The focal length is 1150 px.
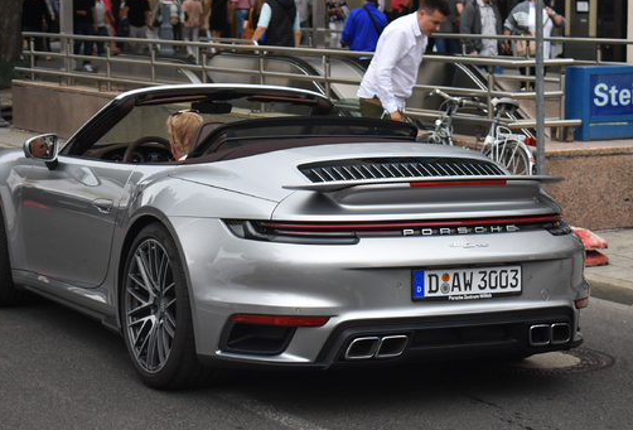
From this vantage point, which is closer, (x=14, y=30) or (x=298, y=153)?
(x=298, y=153)

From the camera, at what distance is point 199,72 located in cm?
1453

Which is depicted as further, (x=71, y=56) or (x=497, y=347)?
(x=71, y=56)

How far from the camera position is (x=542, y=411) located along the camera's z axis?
483 centimetres

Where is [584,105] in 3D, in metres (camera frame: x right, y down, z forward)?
(2.32, -0.95, 9.85)

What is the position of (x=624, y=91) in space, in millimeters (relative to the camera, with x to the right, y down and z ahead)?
(2735, -1096, 10080)

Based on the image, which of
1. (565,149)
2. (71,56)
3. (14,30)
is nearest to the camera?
(565,149)

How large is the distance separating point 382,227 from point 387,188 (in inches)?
6.4

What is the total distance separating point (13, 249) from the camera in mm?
6567

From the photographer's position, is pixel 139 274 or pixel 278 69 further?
pixel 278 69

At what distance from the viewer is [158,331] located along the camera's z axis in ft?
16.6

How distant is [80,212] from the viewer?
19.0 ft

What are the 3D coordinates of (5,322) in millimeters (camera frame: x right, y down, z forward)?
(-1755, 605, 6531)

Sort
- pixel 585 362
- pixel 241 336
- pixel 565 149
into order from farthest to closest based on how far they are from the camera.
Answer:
pixel 565 149
pixel 585 362
pixel 241 336

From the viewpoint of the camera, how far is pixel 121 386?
17.0 ft

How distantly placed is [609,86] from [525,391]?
5491 mm

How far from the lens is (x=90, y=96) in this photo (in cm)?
1627

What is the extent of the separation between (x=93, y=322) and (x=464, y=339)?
8.76 feet

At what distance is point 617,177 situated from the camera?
9.59 m

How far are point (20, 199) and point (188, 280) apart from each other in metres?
2.08

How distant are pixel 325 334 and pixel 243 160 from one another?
0.94 m

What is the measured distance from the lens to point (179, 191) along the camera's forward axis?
499cm

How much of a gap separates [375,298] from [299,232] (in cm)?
39
